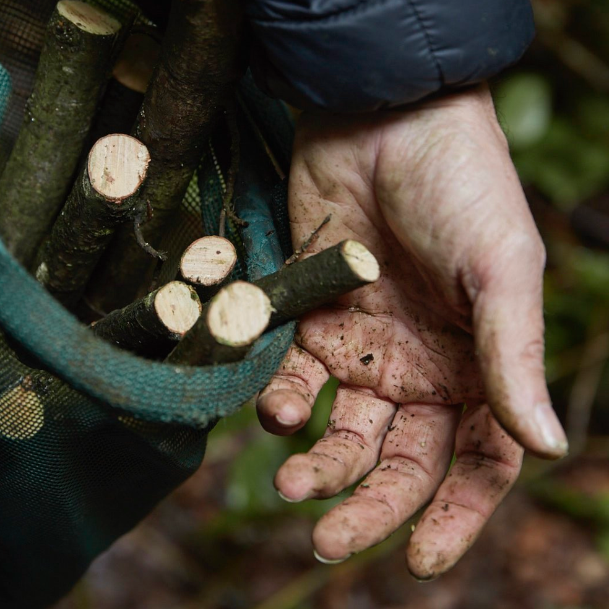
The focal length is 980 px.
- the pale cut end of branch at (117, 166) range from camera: 35 centimetres
